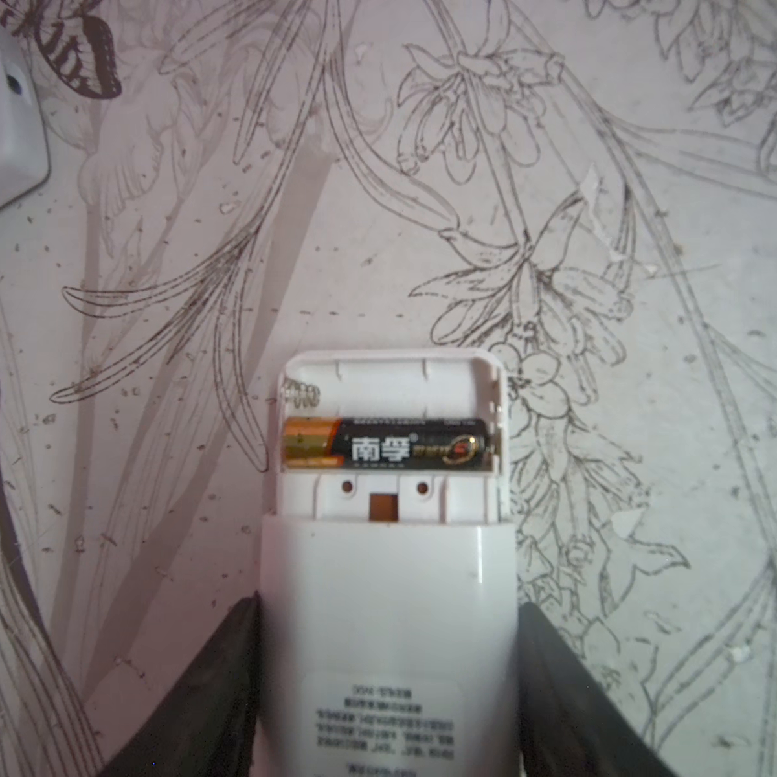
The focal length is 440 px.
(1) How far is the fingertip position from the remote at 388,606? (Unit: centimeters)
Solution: about 1.4 centimeters
